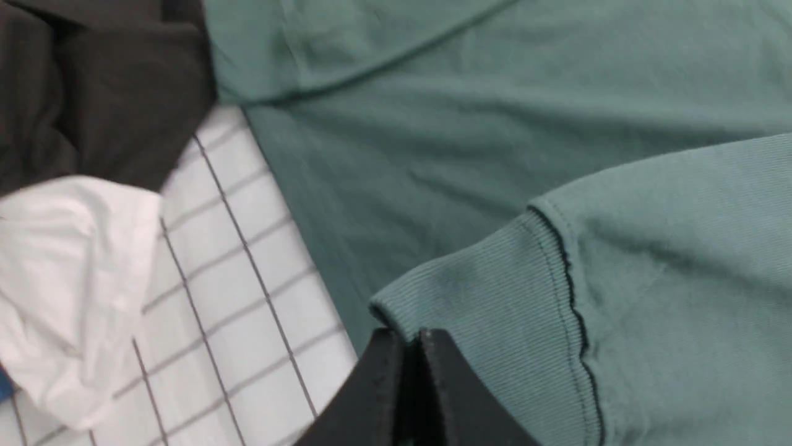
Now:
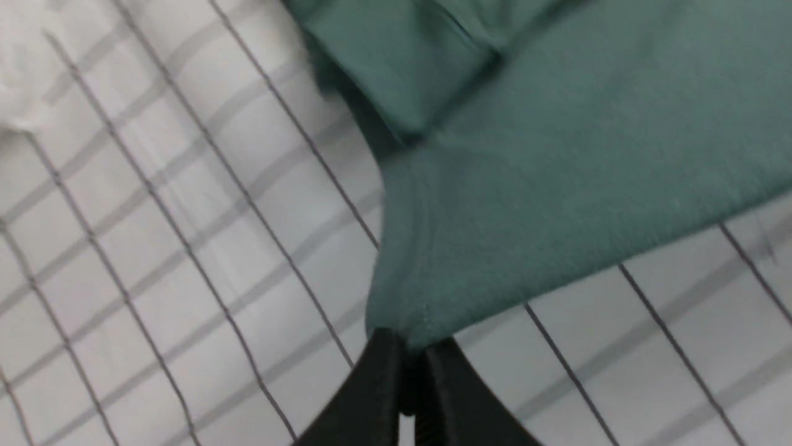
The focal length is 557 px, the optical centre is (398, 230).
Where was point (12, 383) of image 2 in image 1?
out of view
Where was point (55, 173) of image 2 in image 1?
out of view
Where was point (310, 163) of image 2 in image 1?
out of view
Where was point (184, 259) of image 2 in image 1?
out of view
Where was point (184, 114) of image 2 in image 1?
[229, 427]
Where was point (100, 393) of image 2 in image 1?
out of view
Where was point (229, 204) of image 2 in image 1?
out of view
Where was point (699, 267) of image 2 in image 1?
out of view
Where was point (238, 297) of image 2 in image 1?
out of view
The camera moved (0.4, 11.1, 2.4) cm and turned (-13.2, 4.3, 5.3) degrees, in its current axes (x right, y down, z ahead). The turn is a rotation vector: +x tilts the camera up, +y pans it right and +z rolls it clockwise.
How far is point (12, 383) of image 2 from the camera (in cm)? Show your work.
Same point in image 1: out of view, so can't triangulate
Depth ~ 32.9 cm
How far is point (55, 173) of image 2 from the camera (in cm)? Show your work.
Same point in image 1: out of view, so can't triangulate
Depth ~ 32.7 cm
